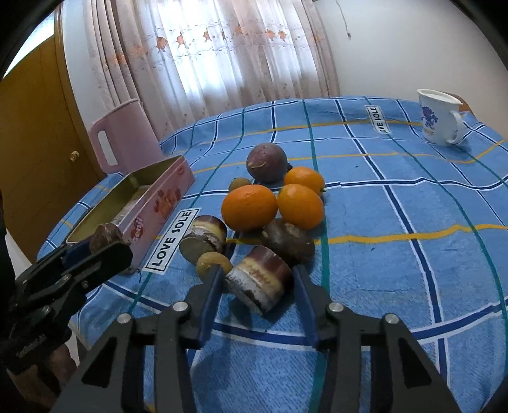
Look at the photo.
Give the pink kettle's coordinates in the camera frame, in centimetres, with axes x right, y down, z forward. -33.1, -20.9, 41.9
